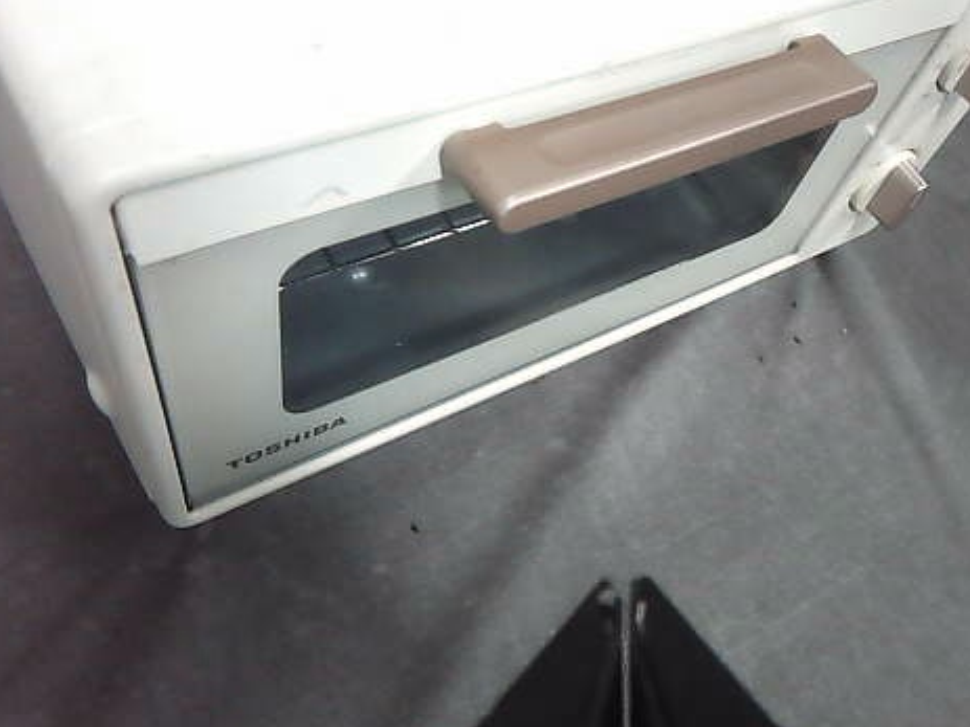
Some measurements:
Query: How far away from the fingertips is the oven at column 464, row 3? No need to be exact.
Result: 17 centimeters.
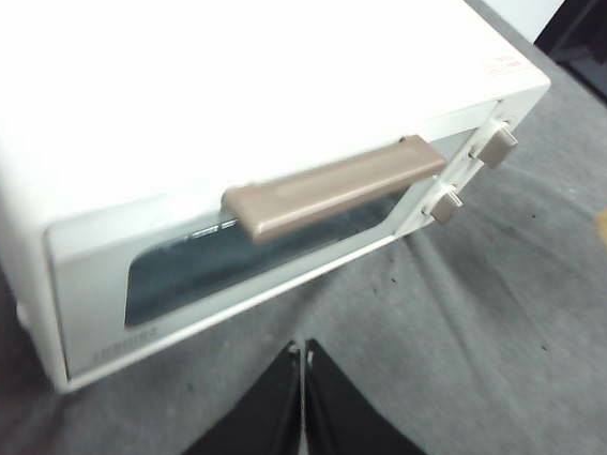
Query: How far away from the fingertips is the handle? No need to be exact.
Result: 12 centimeters.
